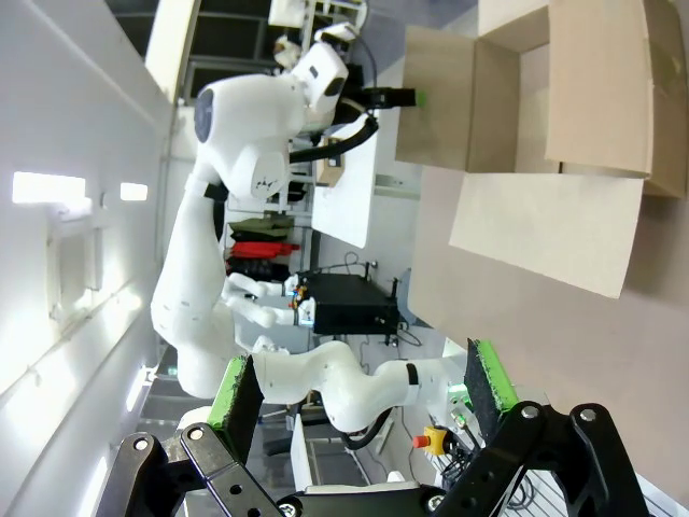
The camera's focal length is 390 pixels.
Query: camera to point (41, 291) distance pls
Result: Point (41, 291) sits about 196.1 centimeters away.
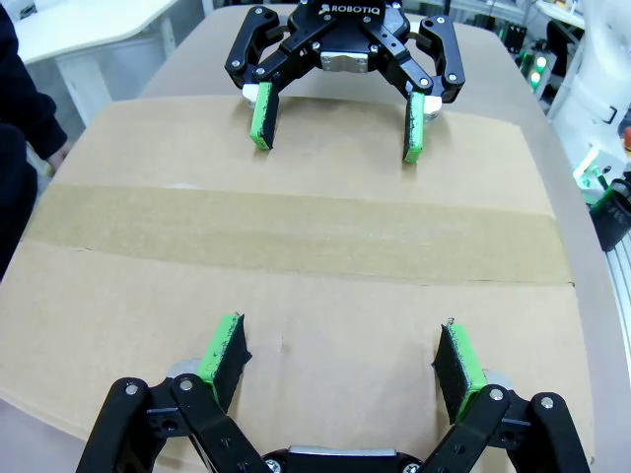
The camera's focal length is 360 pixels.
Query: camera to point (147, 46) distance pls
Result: Point (147, 46) sits about 107.3 centimeters away.
